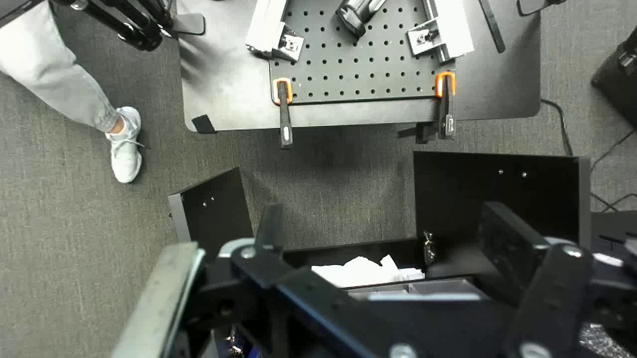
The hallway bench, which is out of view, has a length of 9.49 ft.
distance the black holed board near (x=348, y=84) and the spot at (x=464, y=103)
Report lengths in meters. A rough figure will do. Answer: approx. 0.2 metres
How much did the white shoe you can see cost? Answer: I can't tell the shoe's price from this photo.
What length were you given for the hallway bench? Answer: 9.49 ft
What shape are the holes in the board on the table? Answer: The holes in the board are round.
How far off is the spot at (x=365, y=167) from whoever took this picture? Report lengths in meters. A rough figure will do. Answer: approx. 1.4 metres
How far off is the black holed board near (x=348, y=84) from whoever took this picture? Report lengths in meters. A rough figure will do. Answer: approx. 0.6 metres
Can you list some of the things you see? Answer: A table, a holed board, clamps, a person's leg, a white shoe, carpet and an open black container.
